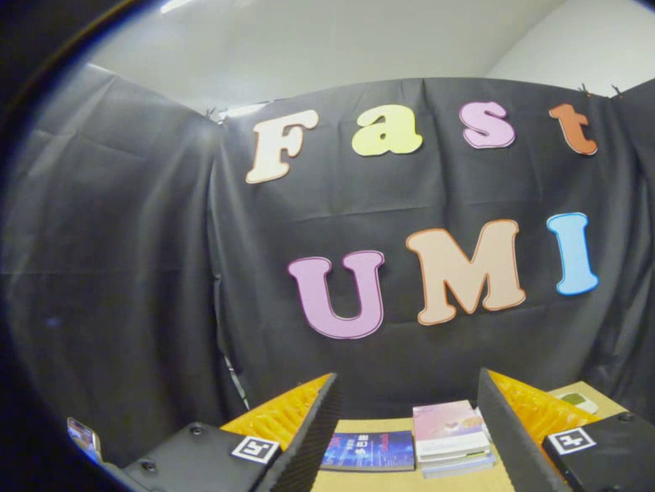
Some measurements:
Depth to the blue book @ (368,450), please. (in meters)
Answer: About 0.486 m.
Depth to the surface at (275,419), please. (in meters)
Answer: About 0.087 m.
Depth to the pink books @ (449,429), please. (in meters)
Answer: About 0.442 m.
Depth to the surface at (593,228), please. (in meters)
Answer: About 0.647 m.
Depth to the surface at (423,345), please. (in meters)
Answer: About 0.777 m.
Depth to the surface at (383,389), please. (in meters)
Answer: About 0.795 m.
